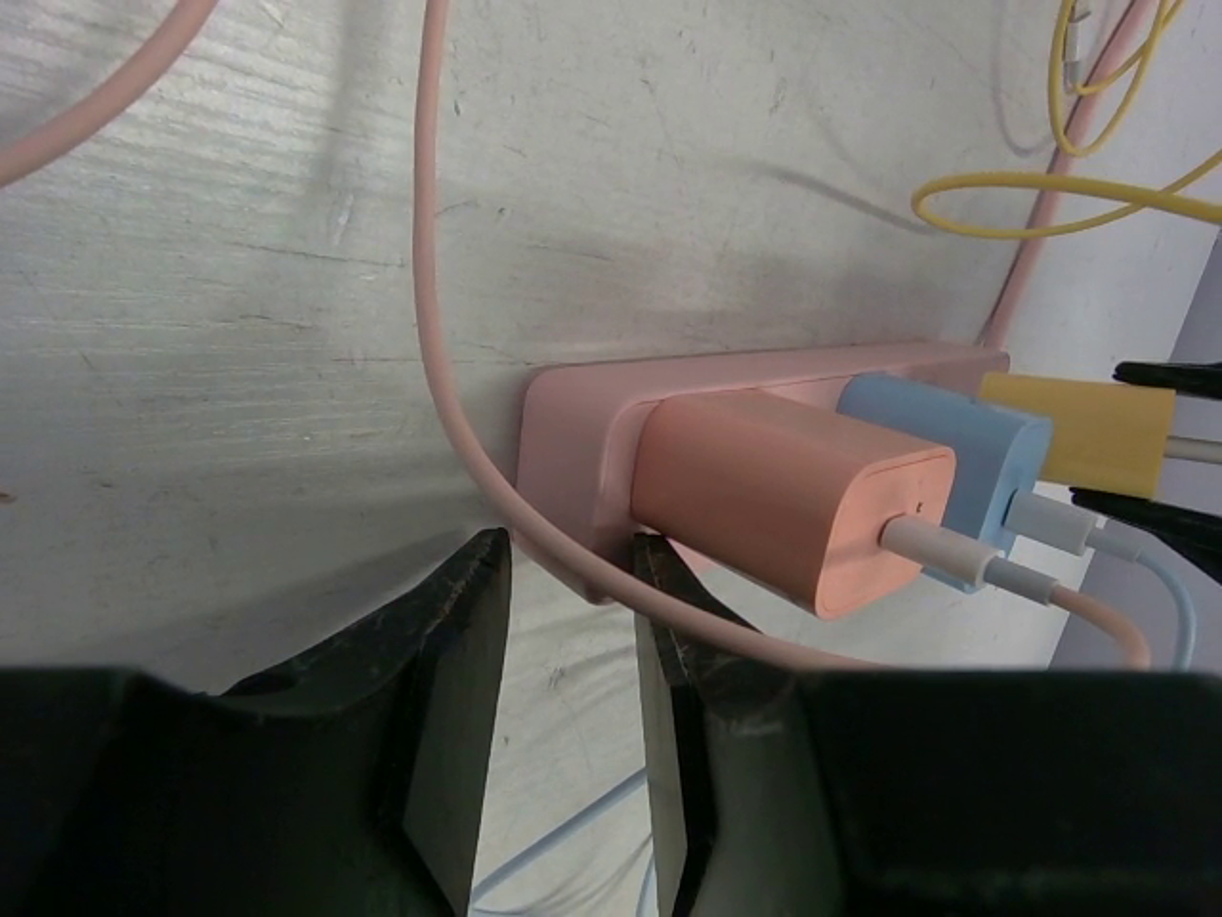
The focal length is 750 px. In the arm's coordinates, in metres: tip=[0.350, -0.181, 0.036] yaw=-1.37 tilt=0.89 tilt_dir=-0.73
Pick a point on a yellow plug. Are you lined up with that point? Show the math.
Yellow plug: pixel (1110, 428)
Spot straight below the gripper: (570, 550)
Offset right in the image ~ 0.122 m
Offset up in the image ~ 0.011 m
Image right, in the arm's axes = (cos(yaw), sin(yaw)) = (cos(-1.37), sin(-1.37)) = (0.199, -0.980)
Image up, in the arm's axes = (-sin(yaw), cos(yaw)) = (0.980, 0.199)
Move = offset right * image right + offset up * image up = 0.122 * (0.199, -0.980) + 0.011 * (0.980, 0.199) = (0.035, -0.117) m
Target = tip + move = (0.350, -0.181) + (0.035, -0.117) = (0.385, -0.298) m
Length of the move = sqrt(0.035**2 + (-0.117)**2) = 0.122 m
Lined up (within 0.02 m)? 0.122 >= 0.02, so no
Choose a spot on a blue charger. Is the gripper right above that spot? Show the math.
Blue charger: pixel (999, 444)
Spot straight below the gripper: (570, 550)
Offset right in the image ~ 0.080 m
Offset up in the image ~ 0.014 m
Image right, in the arm's axes = (cos(yaw), sin(yaw)) = (cos(-1.37), sin(-1.37)) = (0.199, -0.980)
Image up, in the arm's axes = (-sin(yaw), cos(yaw)) = (0.980, 0.199)
Move = offset right * image right + offset up * image up = 0.080 * (0.199, -0.980) + 0.014 * (0.980, 0.199) = (0.030, -0.076) m
Target = tip + move = (0.350, -0.181) + (0.030, -0.076) = (0.380, -0.257) m
Length of the move = sqrt(0.030**2 + (-0.076)**2) = 0.082 m
Lined up (within 0.02 m)? 0.082 >= 0.02, so no
